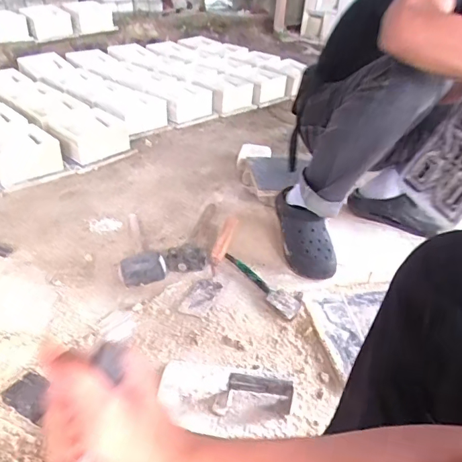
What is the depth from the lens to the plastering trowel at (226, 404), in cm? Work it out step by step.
Edge pixels: (158, 392), (290, 411)
Actual span across the view ≈ 22.7 cm
Span in the image = √((290 - 158)² + (411 - 392)²) = 133 px
Focal length ≈ 430 px
Distance = focal length · actual span / span in the image = 430 · 22.7 / 133 = 73.4 cm
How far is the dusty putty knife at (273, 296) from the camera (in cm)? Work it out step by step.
Edge pixels: (225, 258), (302, 300)
Actual span across the view ≈ 20.2 cm
Span in the image = √((302 - 225)² + (300 - 258)²) = 88 px
Distance = focal length · actual span / span in the image = 430 · 20.2 / 88 = 98.7 cm
